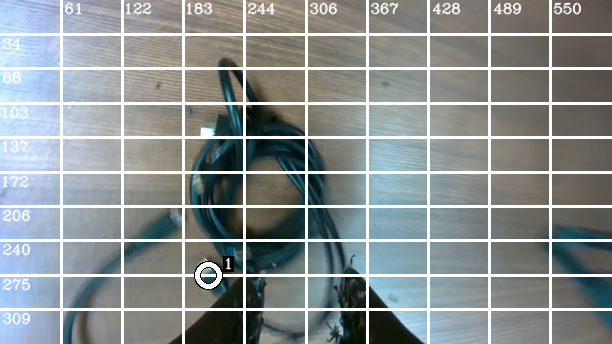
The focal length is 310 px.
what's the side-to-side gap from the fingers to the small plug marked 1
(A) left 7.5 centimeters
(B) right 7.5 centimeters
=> (A)
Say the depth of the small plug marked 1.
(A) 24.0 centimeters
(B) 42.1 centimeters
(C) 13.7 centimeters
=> (A)
